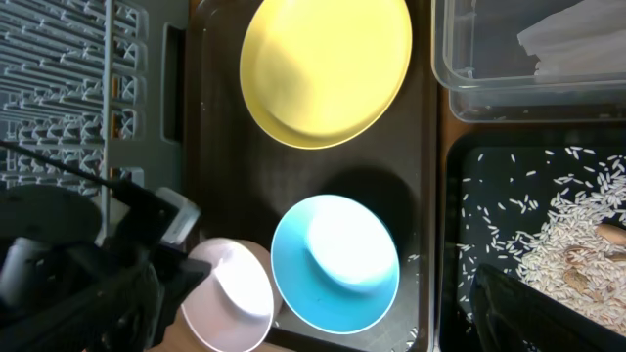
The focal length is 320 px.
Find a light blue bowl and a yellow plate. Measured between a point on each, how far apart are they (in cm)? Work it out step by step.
Light blue bowl: at (342, 302), depth ≈ 30.6 cm
Yellow plate: at (327, 50), depth ≈ 32.6 cm
Gap in the image plane ≈ 25.2 cm
Depth gap = 32.6 - 30.6 = 2.0 cm
Total distance = √(gap in the image plane² + depth gap²) = √(25.2² + 2.0²) = 25.3 cm
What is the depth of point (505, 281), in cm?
8.1
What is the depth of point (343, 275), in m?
0.32
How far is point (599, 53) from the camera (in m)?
0.21
